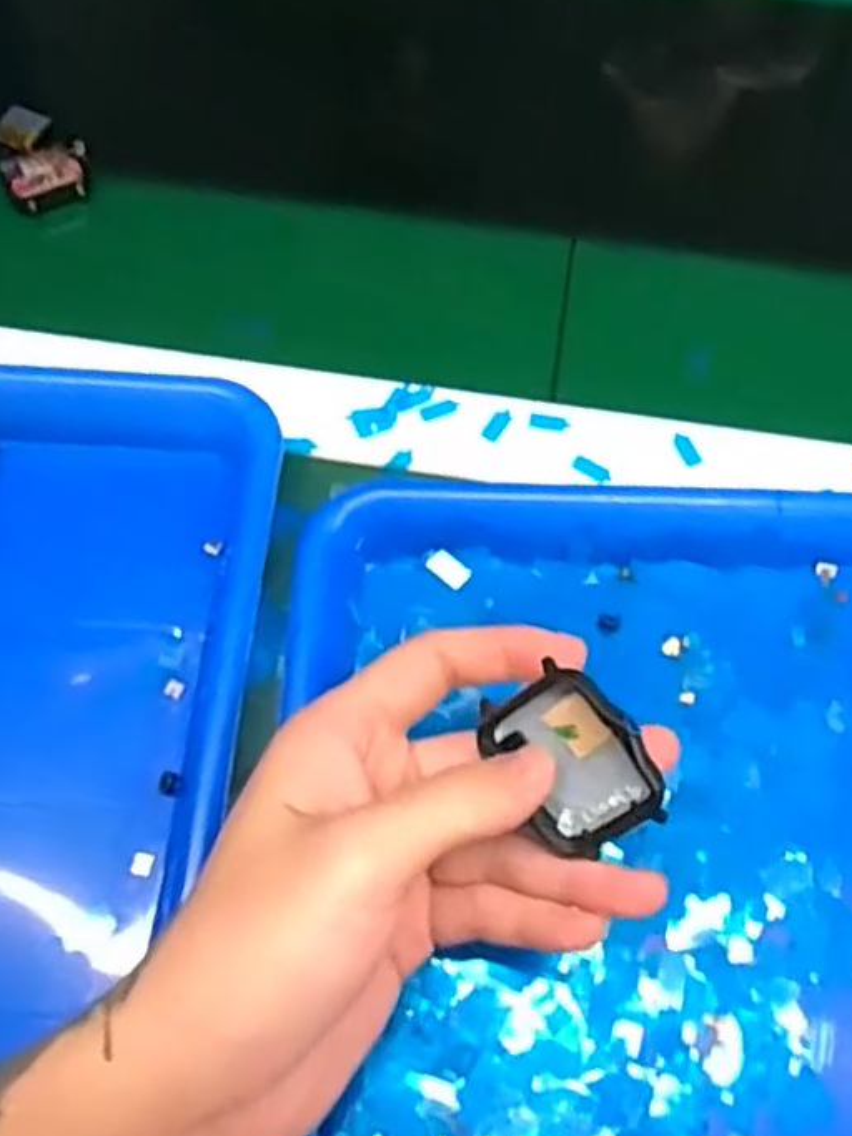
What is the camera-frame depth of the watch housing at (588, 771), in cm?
25.8
